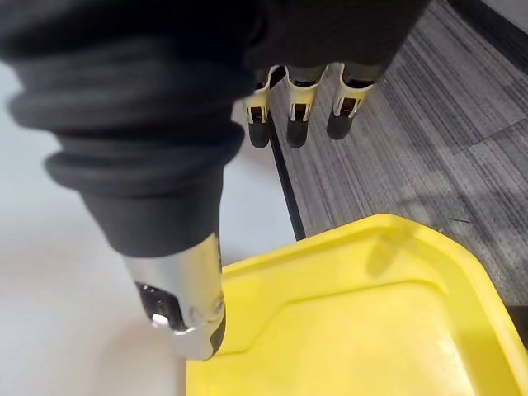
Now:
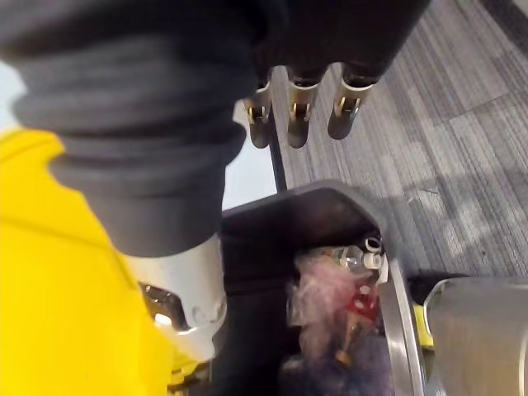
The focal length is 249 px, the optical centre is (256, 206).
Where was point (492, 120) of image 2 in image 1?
[514, 146]
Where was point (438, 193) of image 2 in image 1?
[470, 222]
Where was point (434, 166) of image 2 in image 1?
[460, 194]
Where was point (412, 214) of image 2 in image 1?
hidden
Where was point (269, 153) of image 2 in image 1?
[281, 188]
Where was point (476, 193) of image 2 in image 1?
[511, 220]
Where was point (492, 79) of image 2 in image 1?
[506, 106]
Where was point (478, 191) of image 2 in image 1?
[513, 218]
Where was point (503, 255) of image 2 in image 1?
out of view
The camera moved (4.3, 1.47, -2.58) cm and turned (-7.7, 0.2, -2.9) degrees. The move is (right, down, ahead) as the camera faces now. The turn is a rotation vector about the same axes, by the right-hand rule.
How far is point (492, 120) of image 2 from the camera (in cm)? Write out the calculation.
Match in image 1: (514, 146)
Lens distortion: too large to triangulate
Depth by eye ≈ 49.5 cm
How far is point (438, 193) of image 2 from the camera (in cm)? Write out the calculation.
Match in image 1: (470, 222)
Lens distortion: small
Without the rotation = (470, 222) rotated by (7.7, -0.2, 2.9) degrees = (468, 199)
Shift in x = 468 - 438 = 30 px
Pixels from centre = 468 - 256 = 212 px
Depth = (focal length * move right - pixels from centre * move ahead) / shift = (249 * 4.3 - 212 * (-2.58)) / 30 = (1070.7 - (-546.96)) / 30 = 1617.66 / 30 = 53.9 cm
